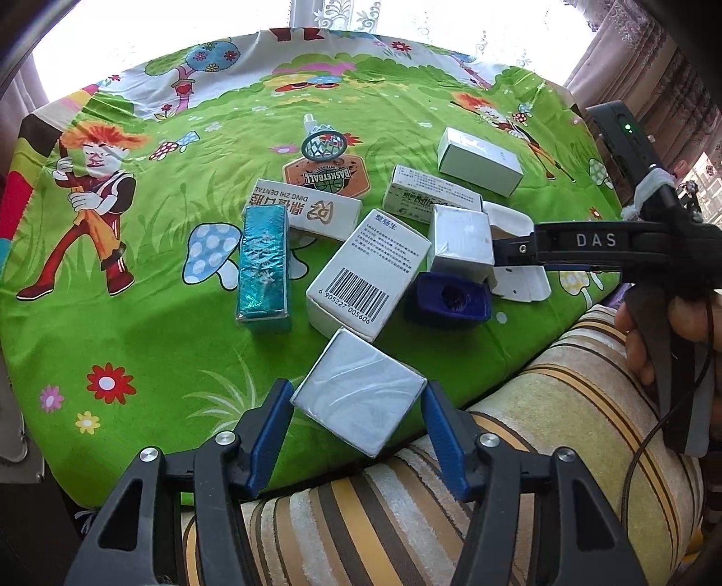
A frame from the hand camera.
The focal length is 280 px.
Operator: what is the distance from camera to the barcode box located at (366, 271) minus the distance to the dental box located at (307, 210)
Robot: -4 centimetres.
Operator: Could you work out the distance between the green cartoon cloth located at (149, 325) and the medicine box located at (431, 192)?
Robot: 22 centimetres.
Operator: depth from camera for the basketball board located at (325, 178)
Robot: 20 centimetres.
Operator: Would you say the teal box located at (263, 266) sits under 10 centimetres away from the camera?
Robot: No.
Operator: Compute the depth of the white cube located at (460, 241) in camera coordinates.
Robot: 17 centimetres.
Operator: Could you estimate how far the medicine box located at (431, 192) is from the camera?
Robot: 18 centimetres.
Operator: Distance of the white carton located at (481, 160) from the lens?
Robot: 22 centimetres.
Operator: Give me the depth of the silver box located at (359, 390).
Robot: 11 centimetres.
